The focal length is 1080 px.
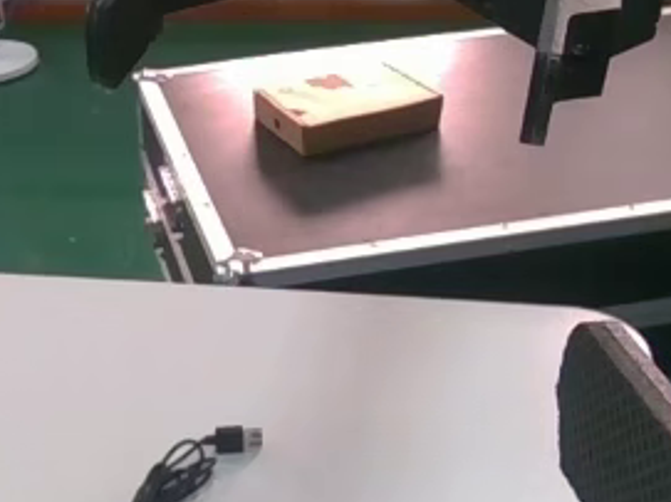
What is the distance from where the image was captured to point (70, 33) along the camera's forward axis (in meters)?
3.52

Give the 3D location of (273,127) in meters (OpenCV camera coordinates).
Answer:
(-0.098, -0.180, 1.600)

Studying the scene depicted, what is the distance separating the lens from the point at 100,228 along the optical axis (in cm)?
248.8

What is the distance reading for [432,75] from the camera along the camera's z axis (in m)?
1.81

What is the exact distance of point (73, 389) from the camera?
70.9 centimetres

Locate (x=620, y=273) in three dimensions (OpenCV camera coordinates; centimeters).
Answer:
(36.3, 3.2, 150.0)

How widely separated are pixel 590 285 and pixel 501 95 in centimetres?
39.3

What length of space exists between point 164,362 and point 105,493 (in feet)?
0.43

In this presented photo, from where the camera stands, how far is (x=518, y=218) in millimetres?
1423

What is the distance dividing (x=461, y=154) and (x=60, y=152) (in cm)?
152.7

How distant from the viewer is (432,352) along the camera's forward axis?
2.524ft

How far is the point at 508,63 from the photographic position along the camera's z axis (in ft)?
6.15

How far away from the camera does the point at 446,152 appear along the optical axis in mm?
1577

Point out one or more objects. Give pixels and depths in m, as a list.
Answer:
- black flight case (627, 142): 1.638 m
